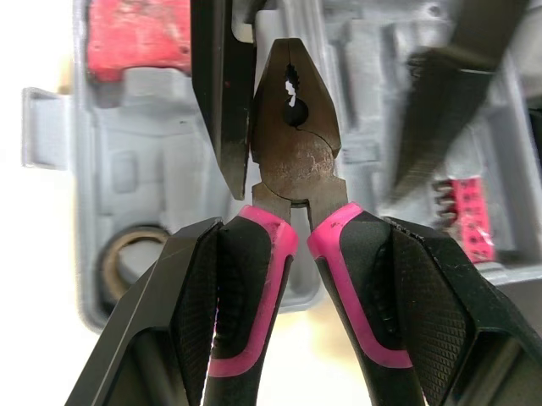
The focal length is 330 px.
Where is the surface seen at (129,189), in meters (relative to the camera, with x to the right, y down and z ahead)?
(-0.076, -0.005, 0.176)

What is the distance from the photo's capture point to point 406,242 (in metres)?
0.082

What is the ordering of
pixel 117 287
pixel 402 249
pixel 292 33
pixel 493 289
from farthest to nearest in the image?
pixel 292 33, pixel 117 287, pixel 402 249, pixel 493 289

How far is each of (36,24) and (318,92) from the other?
0.610 ft

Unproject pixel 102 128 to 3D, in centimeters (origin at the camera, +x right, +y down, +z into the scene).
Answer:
(-9.2, -3.8, 17.8)

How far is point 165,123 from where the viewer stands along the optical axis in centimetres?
18.3

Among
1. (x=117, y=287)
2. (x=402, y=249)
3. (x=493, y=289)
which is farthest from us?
(x=117, y=287)

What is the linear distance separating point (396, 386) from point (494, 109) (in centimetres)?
19.0

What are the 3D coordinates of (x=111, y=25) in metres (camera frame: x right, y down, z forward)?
(-0.087, -0.094, 0.178)

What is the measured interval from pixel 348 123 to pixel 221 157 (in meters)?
0.114

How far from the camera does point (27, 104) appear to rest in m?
0.153

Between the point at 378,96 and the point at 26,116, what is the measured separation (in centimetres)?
18.2

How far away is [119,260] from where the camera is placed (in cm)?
16.7

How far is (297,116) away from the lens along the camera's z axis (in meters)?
0.110

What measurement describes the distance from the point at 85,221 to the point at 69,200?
14 mm

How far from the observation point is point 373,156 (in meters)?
0.192

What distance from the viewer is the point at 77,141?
0.167 metres

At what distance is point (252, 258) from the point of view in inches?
3.18

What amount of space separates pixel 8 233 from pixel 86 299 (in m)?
0.059

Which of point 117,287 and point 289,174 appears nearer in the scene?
point 289,174

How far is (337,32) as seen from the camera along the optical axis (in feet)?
0.656

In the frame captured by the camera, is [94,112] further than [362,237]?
Yes

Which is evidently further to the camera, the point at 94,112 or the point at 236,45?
the point at 94,112
